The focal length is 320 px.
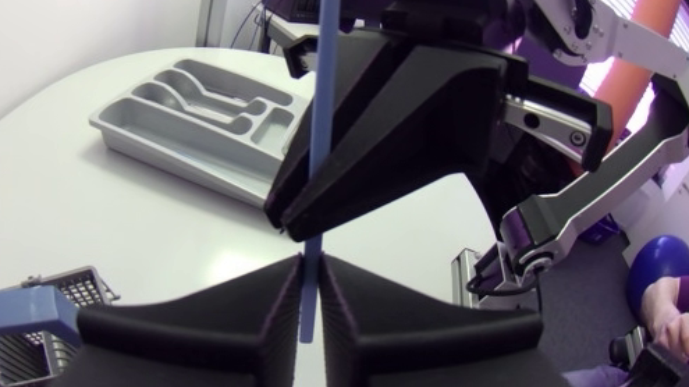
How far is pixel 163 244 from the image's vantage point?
0.326 meters

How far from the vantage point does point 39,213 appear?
0.883ft

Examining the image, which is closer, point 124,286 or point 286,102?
point 124,286

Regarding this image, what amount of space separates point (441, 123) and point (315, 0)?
4.098ft

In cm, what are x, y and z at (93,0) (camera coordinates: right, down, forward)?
(-59.4, -46.9, 47.2)

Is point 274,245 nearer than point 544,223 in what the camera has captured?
No

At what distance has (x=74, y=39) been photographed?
0.474 meters

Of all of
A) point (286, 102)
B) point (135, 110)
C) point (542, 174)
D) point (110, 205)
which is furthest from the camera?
point (542, 174)

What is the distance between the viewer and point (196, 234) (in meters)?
0.354

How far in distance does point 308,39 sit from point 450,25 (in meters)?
0.084

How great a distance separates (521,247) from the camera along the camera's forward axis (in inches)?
12.16

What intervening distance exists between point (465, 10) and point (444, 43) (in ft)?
0.066

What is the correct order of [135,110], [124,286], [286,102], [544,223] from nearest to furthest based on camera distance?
[124,286], [544,223], [135,110], [286,102]

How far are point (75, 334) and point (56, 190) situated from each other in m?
0.367

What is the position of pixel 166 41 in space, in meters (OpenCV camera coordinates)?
(-0.599, -0.523, 0.862)

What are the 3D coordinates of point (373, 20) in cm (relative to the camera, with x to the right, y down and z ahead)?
(13.0, -67.8, 110.8)

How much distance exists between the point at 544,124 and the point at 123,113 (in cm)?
54.6

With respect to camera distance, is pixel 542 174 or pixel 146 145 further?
pixel 542 174

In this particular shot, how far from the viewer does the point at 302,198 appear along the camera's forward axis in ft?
0.285

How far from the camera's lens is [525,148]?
5.836 ft

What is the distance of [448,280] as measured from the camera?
432 mm

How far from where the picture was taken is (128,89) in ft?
1.361
